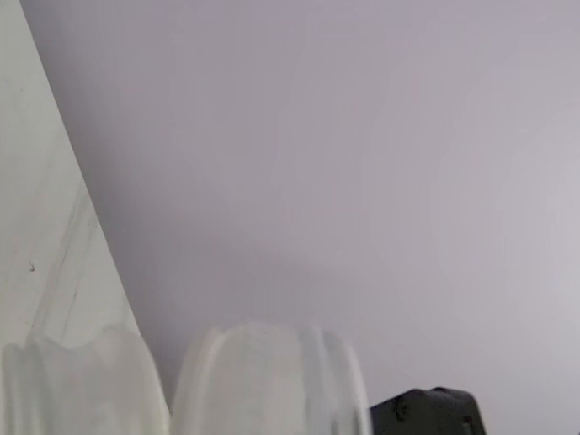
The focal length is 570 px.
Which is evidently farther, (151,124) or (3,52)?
(151,124)

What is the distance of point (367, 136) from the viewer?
741 millimetres

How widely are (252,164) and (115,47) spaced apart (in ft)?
0.74

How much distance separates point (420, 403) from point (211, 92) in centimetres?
59.5

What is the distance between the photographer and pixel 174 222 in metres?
0.77

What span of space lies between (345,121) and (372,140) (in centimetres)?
4.0

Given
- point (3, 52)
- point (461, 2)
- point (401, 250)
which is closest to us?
point (3, 52)

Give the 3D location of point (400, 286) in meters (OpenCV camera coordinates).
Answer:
(0.135, 0.087, 0.778)

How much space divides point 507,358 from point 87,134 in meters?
0.62

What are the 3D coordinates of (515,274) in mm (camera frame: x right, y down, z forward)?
(270, 71, 772)

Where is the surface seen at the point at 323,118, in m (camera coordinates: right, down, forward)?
(0.033, -0.112, 0.738)

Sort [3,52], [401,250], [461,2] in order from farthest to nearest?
[401,250]
[461,2]
[3,52]

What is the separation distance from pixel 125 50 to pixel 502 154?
1.560ft

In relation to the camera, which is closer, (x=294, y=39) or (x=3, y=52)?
(x=3, y=52)

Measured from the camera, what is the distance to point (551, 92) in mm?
729

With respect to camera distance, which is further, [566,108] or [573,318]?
[573,318]

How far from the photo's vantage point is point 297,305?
78.6 centimetres

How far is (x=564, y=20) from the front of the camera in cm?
71.4

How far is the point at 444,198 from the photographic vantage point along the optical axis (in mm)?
755

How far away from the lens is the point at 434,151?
2.441ft

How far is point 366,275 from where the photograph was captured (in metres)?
0.78

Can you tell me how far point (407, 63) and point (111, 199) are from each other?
0.41m

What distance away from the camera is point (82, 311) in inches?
22.88
